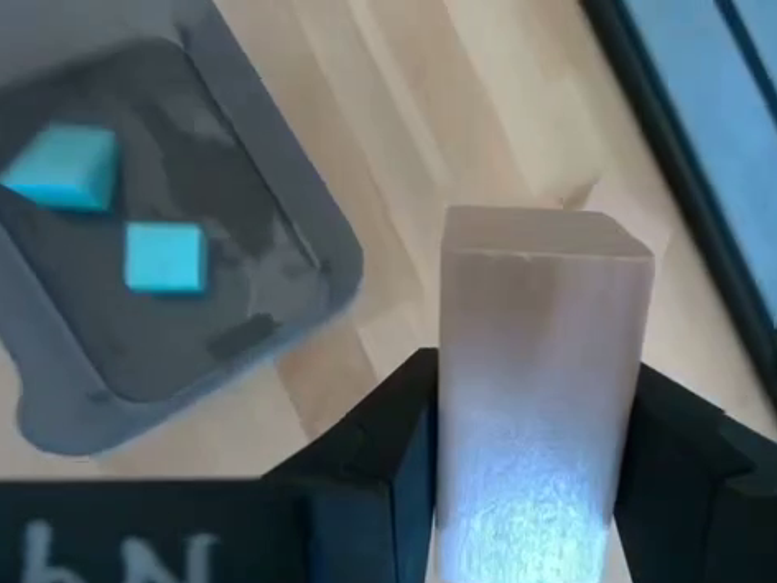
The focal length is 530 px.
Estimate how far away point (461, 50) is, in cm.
34.9
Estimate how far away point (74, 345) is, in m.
0.260
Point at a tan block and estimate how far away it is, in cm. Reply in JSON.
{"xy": [542, 394], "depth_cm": 7.8}
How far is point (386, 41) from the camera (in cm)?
33.4
